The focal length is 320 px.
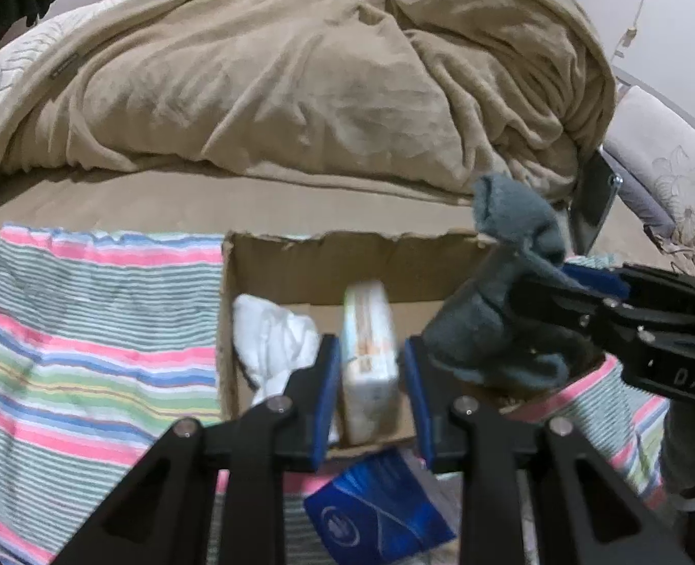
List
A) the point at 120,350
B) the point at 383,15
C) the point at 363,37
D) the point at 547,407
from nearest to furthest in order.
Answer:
1. the point at 120,350
2. the point at 547,407
3. the point at 363,37
4. the point at 383,15

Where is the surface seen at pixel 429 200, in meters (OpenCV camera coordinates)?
(0.114, -0.114, 0.418)

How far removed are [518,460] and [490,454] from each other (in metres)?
0.01

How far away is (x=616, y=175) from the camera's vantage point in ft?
1.11

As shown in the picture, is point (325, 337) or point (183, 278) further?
point (183, 278)

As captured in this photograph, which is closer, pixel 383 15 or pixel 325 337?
pixel 325 337

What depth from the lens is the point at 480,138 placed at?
0.37m

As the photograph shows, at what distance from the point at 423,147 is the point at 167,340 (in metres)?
0.35

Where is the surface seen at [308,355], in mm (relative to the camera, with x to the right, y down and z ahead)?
(-23, 42, 177)

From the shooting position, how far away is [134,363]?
0.19 metres

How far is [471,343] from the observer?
6.05 inches

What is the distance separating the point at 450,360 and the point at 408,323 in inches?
3.10

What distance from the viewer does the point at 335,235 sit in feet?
0.63

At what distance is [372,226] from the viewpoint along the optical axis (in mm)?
357

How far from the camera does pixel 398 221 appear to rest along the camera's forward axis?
0.38 m

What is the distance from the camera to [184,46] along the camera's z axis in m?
0.27

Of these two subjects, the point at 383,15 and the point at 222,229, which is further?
the point at 383,15

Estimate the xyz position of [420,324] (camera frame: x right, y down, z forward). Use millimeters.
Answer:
(58, 34, 245)

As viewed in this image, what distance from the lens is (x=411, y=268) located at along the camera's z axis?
22.7 cm

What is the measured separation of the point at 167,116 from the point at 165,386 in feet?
0.95

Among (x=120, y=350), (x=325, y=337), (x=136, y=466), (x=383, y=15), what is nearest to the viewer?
(x=136, y=466)

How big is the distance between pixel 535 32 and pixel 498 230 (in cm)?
41.4

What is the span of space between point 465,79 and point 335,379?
16.84 inches
